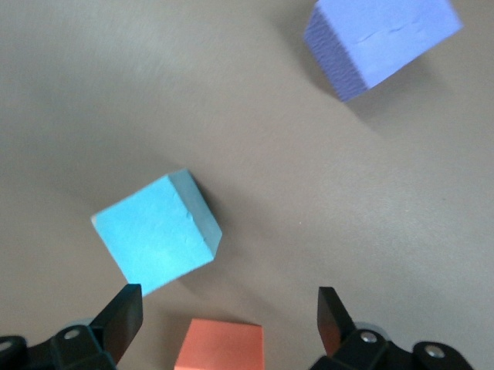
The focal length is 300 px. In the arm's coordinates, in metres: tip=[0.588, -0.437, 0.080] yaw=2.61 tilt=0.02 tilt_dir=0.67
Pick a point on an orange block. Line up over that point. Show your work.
Orange block: pixel (214, 344)
Spot straight below the gripper: (238, 250)
Gap right in the image ≈ -0.018 m
Gap up in the image ≈ -0.065 m
Image right, in the arm's axes = (cos(yaw), sin(yaw)) = (cos(2.61), sin(2.61)) = (-0.862, 0.507)
Image up, in the arm's axes = (-sin(yaw), cos(yaw)) = (-0.507, -0.862)
Move = gap right × image right + gap up × image up = -0.018 × (-0.862, 0.507) + (-0.065) × (-0.507, -0.862) = (0.048, 0.047) m
New position = tip + move = (0.588, -0.437) + (0.048, 0.047) = (0.636, -0.390) m
Distance to move = √(0.048² + 0.047²) = 0.067 m
Already lined up (within 0.02 m)? 0.067 ≥ 0.02, so no
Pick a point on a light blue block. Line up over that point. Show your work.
Light blue block: pixel (160, 233)
Spot straight below the gripper: (238, 250)
Gap right in the image ≈ -0.047 m
Gap up in the image ≈ 0.032 m
Image right, in the arm's axes = (cos(yaw), sin(yaw)) = (cos(2.61), sin(2.61)) = (-0.862, 0.507)
Image up, in the arm's axes = (-sin(yaw), cos(yaw)) = (-0.507, -0.862)
Move = gap right × image right + gap up × image up = -0.047 × (-0.862, 0.507) + 0.032 × (-0.507, -0.862) = (0.024, -0.051) m
New position = tip + move = (0.588, -0.437) + (0.024, -0.051) = (0.612, -0.488) m
Distance to move = √(0.024² + (-0.051)²) = 0.056 m
Already lined up (within 0.02 m)? 0.056 ≥ 0.02, so no
